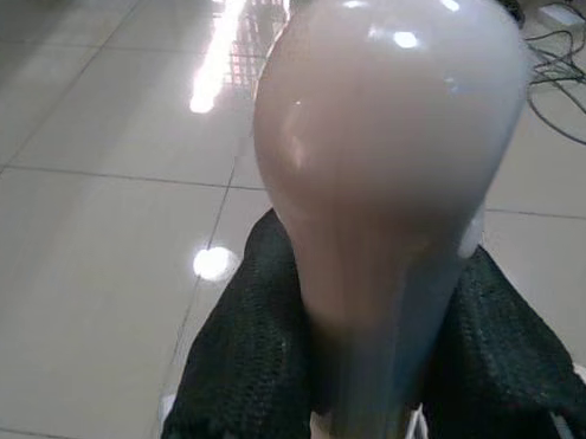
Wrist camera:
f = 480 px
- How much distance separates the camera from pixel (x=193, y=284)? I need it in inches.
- 33.5 in
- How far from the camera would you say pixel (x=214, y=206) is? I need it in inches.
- 37.7 in
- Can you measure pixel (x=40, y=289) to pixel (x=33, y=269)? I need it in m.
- 0.046 m
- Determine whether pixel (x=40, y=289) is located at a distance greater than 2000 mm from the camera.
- no
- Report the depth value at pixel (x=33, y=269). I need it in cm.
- 87.9 cm
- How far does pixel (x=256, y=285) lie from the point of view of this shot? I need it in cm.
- 6.7 cm
